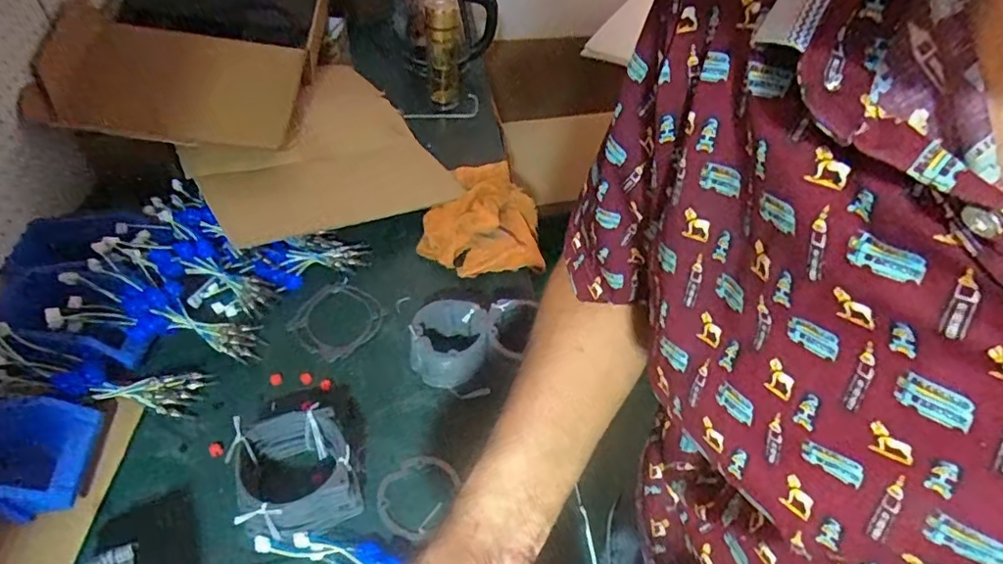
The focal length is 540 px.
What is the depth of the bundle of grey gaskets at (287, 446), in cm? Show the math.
Opposite edges: (227, 456), (355, 457)
Physical size ≈ 14.6 cm
Size in pixels = √((355 − 227)² + (457 − 456)²) = 128 px
Depth = focal length × physical size / size in pixels = 540 × 14.6 / 128 = 61.6 cm
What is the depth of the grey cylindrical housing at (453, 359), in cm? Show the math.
Opposite edges: (449, 299), (449, 390)
Physical size ≈ 12.6 cm
Size in pixels = 390 − 299 = 91 px
Depth = focal length × physical size / size in pixels = 540 × 12.6 / 91 = 74.8 cm
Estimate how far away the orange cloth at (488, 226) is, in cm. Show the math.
Opposite edges: (422, 219), (538, 219)
Physical size ≈ 20.5 cm
Size in pixels = 538 − 422 = 116 px
Depth = focal length × physical size / size in pixels = 540 × 20.5 / 116 = 95.4 cm
